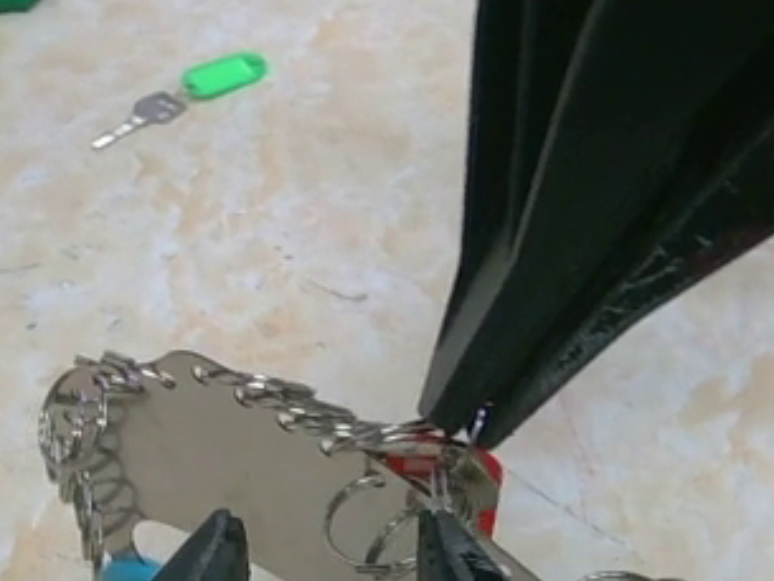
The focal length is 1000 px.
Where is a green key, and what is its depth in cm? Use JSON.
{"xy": [209, 79], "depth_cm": 50.9}
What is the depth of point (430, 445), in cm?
17.2
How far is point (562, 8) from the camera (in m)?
0.14
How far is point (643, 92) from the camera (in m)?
0.12
